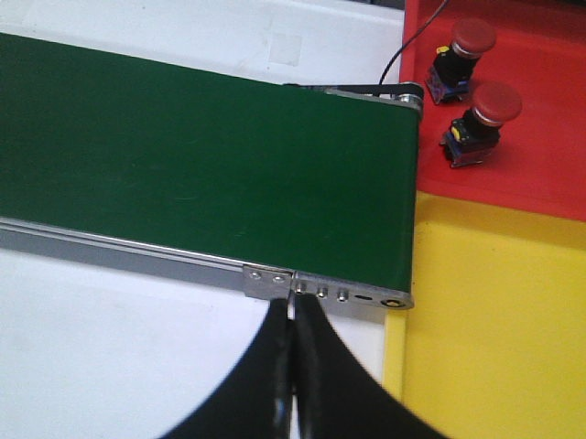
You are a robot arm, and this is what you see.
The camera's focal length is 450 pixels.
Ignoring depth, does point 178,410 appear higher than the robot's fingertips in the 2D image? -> no
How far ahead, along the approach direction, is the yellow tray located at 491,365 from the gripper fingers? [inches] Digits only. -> 7.2
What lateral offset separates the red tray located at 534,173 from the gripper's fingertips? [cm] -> right 22.0
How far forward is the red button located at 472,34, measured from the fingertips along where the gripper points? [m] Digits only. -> 0.319
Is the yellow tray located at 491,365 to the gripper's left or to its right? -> right
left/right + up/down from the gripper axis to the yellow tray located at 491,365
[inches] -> right 5.8, down 6.3
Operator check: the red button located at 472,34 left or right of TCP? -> right
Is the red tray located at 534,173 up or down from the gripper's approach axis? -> down
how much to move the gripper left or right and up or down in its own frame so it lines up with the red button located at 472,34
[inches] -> right 5.9, up 2.9
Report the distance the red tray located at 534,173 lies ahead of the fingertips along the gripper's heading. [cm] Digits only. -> 30.9
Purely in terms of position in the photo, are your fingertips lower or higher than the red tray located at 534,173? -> lower
